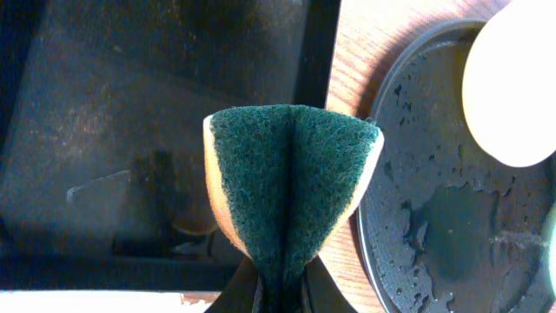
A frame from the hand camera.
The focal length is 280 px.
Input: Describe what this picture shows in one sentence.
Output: A gripper holds a folded green-and-yellow sponge above two wet black trays, one rectangular and one round, with a smooth white object at the upper right.
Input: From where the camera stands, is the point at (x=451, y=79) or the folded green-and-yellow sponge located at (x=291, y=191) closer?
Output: The folded green-and-yellow sponge located at (x=291, y=191)
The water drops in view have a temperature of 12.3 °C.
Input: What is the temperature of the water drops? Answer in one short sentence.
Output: The water drops are at 12.3 °C.
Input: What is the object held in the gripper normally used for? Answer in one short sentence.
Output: It is normally used for scrubbing and cleaning dishes or surfaces.
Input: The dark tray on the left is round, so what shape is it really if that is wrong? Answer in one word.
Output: Rectangular
